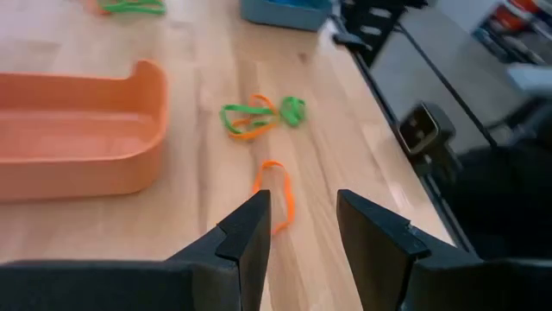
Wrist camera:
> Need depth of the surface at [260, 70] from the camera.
13.9 inches
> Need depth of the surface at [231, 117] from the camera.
11.5 inches
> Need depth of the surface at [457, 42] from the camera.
112.6 inches
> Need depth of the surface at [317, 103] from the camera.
13.4 inches
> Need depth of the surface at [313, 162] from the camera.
11.1 inches
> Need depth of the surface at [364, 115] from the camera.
13.7 inches
